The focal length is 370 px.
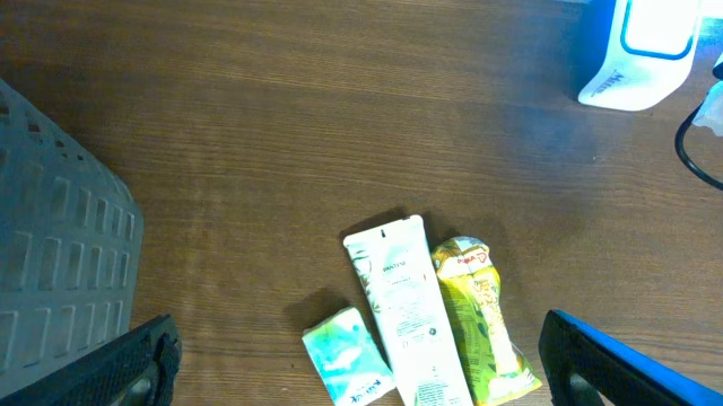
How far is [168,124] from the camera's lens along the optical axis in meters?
0.37

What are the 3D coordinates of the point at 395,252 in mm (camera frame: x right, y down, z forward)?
(30, 44, 335)

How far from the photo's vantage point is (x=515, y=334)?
351mm

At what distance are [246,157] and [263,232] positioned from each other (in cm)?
7.9

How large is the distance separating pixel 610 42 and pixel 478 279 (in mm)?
272

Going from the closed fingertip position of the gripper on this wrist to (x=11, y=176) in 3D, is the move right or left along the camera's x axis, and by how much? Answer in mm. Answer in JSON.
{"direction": "left", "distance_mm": 158}

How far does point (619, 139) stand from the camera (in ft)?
1.35

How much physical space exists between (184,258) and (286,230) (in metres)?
0.10

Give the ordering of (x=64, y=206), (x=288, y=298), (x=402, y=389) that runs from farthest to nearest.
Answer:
1. (x=288, y=298)
2. (x=402, y=389)
3. (x=64, y=206)

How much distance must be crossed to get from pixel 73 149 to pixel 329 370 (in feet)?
0.79

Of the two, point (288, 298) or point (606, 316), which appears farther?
point (606, 316)

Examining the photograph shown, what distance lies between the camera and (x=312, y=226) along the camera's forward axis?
1.169ft

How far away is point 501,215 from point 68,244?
1.165 ft

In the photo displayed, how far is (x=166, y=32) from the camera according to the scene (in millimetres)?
389

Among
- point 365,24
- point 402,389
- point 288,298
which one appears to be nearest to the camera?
point 402,389

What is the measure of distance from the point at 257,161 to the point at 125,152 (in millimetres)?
126

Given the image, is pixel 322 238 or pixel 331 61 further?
pixel 331 61

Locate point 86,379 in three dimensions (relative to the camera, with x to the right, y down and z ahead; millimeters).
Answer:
(-49, 31, 64)

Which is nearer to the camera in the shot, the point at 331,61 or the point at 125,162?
the point at 125,162

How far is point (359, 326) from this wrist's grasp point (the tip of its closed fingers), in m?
0.23

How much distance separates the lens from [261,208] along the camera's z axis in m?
0.36

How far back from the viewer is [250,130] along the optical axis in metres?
0.37

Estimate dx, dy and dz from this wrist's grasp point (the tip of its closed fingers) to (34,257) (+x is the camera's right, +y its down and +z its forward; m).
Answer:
(-0.163, -0.007, 0.086)

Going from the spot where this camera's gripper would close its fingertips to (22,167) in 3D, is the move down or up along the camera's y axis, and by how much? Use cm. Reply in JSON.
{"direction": "up", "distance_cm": 5.1}

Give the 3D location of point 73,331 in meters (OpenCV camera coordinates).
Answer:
(-0.177, 0.078, 0.222)

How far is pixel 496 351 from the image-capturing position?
29.4cm

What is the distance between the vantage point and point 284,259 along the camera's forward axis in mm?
346
